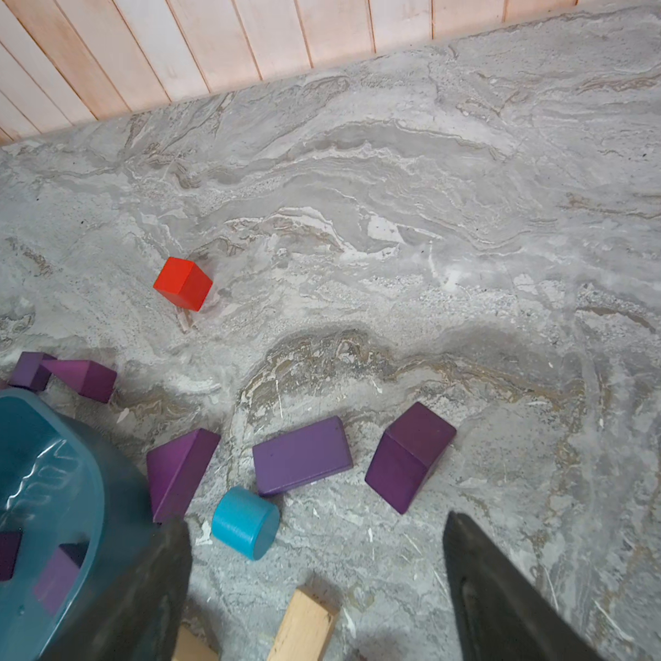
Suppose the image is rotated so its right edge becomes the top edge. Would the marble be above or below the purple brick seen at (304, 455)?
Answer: above
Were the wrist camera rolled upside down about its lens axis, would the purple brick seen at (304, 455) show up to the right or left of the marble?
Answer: right
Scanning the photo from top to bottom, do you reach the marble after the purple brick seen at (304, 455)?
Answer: no
